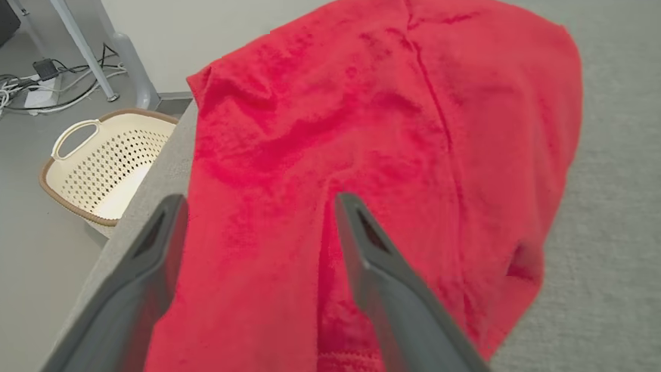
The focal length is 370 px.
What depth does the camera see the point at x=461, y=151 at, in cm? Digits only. 16.1
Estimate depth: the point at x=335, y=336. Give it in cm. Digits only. 14.2
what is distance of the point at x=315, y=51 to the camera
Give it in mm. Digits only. 237
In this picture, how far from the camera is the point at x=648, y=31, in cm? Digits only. 28.5
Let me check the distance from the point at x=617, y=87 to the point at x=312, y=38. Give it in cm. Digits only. 18.4
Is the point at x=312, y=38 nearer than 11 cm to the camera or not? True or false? False.
